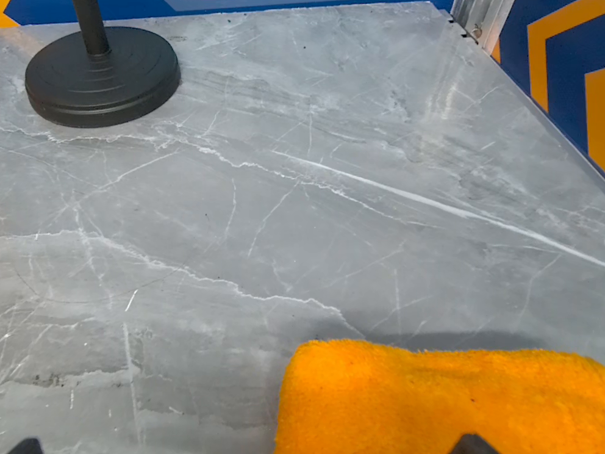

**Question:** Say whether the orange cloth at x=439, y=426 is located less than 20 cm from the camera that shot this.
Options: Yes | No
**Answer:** Yes

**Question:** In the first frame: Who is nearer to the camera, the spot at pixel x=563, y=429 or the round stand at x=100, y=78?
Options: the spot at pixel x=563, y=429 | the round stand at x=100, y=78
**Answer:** the spot at pixel x=563, y=429

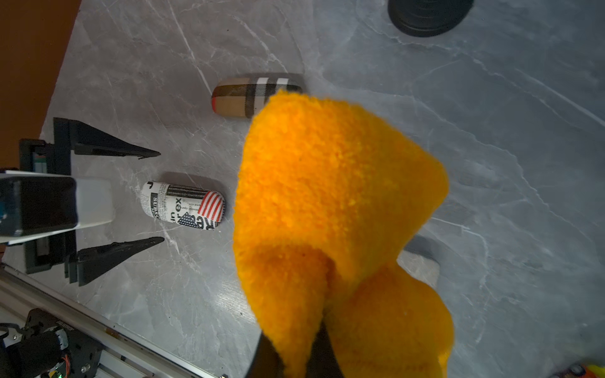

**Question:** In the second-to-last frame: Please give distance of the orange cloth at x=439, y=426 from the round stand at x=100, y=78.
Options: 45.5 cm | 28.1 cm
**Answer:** 28.1 cm

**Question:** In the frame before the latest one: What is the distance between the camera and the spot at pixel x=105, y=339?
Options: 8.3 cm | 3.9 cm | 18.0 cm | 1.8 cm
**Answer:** 18.0 cm

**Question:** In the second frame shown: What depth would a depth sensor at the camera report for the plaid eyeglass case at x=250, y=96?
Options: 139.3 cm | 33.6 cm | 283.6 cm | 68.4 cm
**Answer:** 33.6 cm

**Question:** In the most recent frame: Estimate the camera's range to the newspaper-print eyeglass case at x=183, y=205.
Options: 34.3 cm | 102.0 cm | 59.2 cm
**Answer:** 34.3 cm

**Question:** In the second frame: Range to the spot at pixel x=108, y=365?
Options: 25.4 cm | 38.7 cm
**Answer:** 38.7 cm

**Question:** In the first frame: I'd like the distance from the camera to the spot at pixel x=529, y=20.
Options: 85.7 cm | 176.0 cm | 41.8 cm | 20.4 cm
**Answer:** 41.8 cm

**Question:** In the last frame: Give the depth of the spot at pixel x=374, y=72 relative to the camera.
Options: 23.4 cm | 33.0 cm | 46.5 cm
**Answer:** 33.0 cm

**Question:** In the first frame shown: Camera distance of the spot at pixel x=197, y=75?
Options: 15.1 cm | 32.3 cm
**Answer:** 32.3 cm

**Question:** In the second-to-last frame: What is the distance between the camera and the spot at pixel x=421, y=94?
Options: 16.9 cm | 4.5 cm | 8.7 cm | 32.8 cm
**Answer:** 32.8 cm

